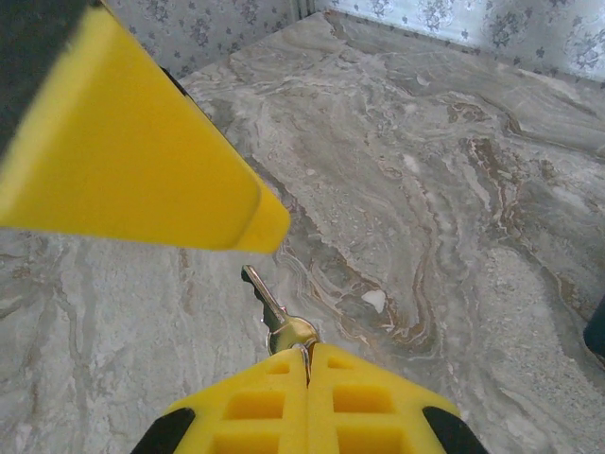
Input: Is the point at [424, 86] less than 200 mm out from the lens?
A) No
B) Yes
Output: A)
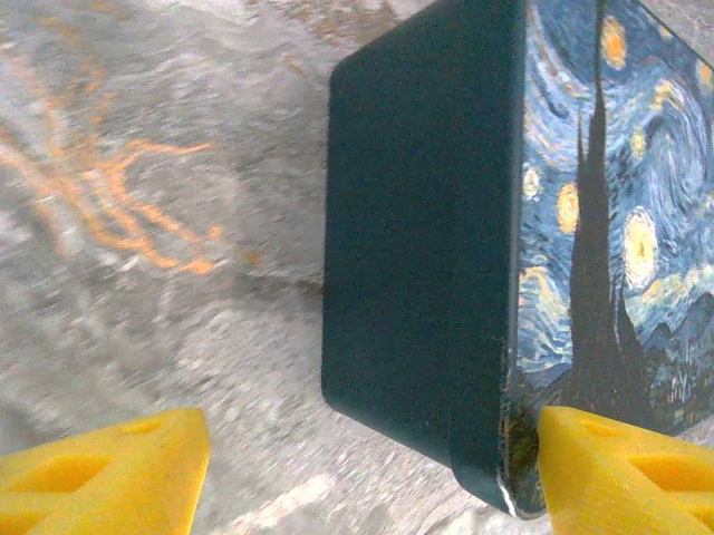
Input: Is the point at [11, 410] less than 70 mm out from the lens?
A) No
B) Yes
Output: A)
